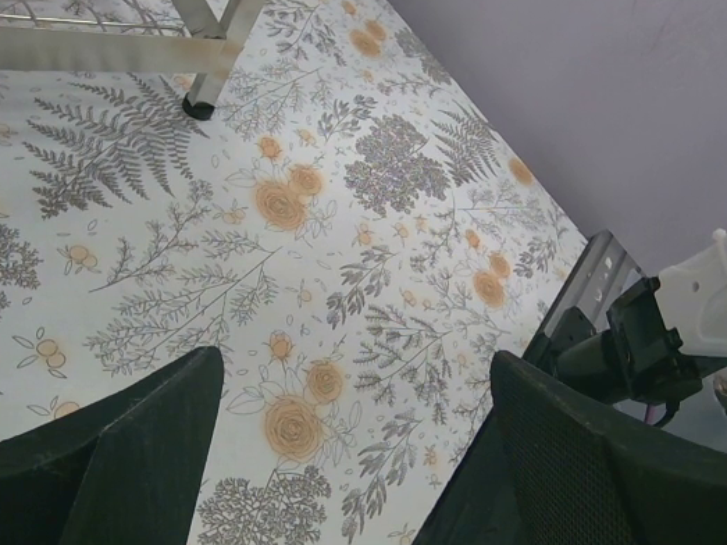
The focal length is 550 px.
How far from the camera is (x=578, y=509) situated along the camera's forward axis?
0.286 ft

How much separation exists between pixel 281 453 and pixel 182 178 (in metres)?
0.20

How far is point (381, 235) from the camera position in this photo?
0.47 meters

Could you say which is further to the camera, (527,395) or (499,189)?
(499,189)

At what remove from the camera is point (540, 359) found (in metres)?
0.51

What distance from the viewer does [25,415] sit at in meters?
0.26

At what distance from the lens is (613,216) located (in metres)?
0.71

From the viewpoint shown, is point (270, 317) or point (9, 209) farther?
point (270, 317)

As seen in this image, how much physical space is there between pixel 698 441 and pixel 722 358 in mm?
281

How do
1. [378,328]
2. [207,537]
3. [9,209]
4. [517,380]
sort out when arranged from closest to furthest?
[517,380], [207,537], [9,209], [378,328]

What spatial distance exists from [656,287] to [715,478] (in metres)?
0.39

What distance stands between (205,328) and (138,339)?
41mm

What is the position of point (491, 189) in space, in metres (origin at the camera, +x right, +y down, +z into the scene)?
(0.142, -0.092, 0.613)

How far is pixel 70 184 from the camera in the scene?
0.33 meters

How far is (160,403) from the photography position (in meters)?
0.10

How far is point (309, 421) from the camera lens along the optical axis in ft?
1.13

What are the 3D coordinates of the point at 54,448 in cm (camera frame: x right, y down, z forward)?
(-4.6, 2.6, 7.8)

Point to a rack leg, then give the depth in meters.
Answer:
(210, 42), 0.355 meters
